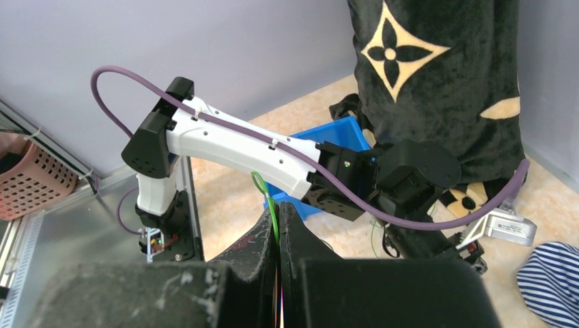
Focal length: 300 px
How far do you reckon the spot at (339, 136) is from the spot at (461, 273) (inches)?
24.8

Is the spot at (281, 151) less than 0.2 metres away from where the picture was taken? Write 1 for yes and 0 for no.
0

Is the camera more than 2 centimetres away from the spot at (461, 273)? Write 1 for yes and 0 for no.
1

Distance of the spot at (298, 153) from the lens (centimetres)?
34.4

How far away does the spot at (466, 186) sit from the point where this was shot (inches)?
22.3

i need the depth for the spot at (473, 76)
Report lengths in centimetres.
46.4

